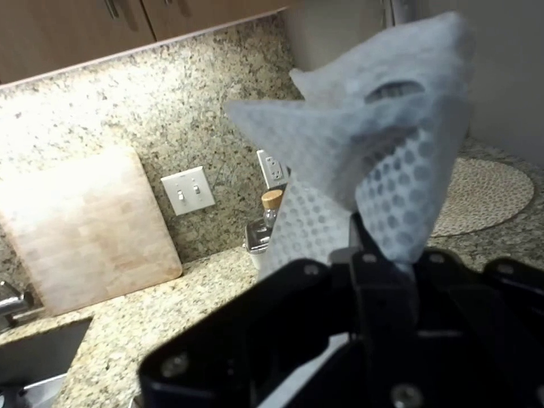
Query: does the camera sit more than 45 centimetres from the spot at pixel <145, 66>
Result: yes
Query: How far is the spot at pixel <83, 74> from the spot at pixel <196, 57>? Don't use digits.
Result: twenty-seven centimetres
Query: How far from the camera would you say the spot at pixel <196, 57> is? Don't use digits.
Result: one hundred six centimetres
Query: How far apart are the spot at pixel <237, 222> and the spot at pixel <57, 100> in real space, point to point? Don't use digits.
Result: fifty-five centimetres
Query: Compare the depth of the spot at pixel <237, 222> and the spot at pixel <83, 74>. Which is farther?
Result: the spot at pixel <237, 222>
